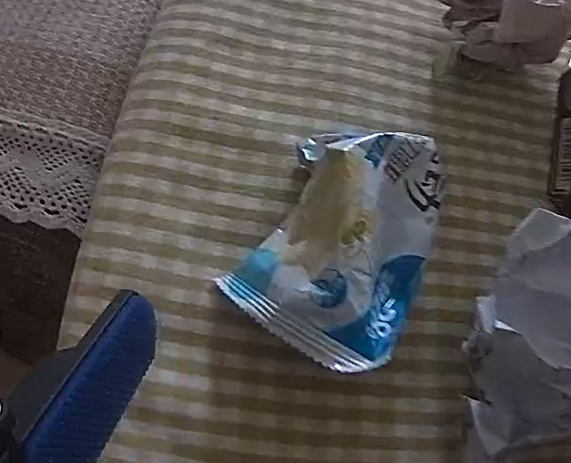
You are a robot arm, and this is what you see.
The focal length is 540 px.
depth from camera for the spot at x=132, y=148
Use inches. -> 8.3 inches.
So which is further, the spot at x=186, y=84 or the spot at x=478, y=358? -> The spot at x=186, y=84.
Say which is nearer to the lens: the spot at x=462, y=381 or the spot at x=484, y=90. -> The spot at x=462, y=381.
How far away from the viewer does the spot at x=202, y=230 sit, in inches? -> 8.1 inches.
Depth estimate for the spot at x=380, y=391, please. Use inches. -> 7.5 inches.
